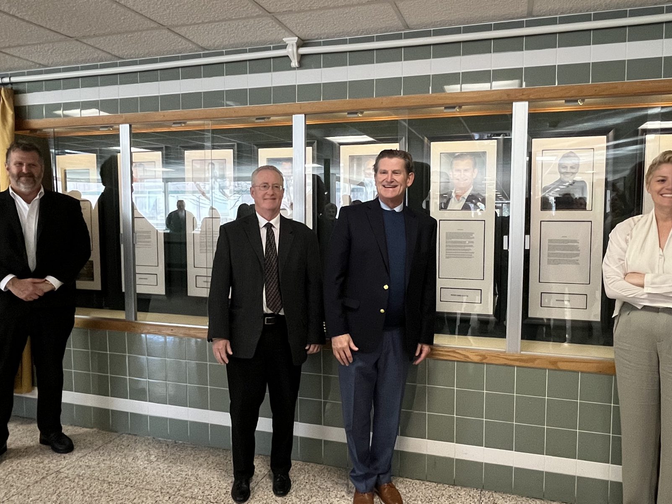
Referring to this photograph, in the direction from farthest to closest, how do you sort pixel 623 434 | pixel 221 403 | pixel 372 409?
pixel 221 403
pixel 372 409
pixel 623 434

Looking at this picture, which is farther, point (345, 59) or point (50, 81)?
point (50, 81)

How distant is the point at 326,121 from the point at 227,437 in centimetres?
231

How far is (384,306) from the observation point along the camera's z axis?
255 centimetres

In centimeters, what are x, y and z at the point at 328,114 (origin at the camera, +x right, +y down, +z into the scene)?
(-5, -89, 317)

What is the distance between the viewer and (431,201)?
303 cm

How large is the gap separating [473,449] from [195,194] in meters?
2.56

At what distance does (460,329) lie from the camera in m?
3.07

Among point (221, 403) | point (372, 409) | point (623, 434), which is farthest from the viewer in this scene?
point (221, 403)

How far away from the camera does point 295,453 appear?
333 centimetres

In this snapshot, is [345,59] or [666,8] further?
[345,59]

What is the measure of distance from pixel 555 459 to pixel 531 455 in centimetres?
13

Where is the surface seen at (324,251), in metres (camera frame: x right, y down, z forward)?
(-0.07, 0.00, 3.29)

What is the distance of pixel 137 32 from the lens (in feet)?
10.1

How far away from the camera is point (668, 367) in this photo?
2.19 metres

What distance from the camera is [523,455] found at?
2835 mm

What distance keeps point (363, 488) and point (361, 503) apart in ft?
0.25

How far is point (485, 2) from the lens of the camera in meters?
2.51

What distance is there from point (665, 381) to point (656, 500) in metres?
0.69

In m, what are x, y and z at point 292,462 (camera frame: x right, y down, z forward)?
(-0.29, 1.42, 3.30)

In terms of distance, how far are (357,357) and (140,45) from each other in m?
2.49

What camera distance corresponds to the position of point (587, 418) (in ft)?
8.88
